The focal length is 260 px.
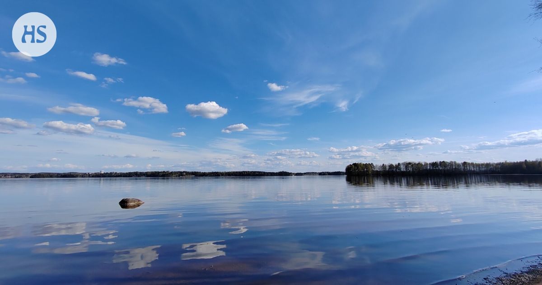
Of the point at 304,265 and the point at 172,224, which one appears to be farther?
the point at 172,224

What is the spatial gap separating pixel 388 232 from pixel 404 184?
2657 inches

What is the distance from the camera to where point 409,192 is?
44.3 meters

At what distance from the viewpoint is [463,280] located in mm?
8539

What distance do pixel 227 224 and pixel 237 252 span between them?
671 centimetres

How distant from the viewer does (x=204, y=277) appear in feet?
29.6

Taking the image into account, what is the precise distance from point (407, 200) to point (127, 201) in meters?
32.8

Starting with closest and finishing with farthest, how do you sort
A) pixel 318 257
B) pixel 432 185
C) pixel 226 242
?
pixel 318 257
pixel 226 242
pixel 432 185

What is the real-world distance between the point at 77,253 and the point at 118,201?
2679cm

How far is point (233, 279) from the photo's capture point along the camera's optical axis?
878cm

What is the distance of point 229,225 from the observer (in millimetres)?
17938

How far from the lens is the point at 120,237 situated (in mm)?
14953

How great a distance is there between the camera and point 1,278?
9.24 m

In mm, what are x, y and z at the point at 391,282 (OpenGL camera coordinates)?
(3892, -4489, -8531)

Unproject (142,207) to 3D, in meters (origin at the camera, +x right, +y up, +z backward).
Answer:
(-13.84, -7.00, -28.42)

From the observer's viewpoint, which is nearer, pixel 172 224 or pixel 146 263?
pixel 146 263

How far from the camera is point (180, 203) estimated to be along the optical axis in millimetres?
32062

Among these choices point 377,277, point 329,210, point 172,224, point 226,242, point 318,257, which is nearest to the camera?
point 377,277

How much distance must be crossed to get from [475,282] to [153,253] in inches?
481

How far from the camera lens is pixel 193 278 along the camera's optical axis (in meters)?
8.88

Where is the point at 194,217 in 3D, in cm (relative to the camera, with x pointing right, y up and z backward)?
(-616, -605, -2144)

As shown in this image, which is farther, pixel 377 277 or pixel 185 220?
pixel 185 220

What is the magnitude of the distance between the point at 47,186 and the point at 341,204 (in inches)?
3513
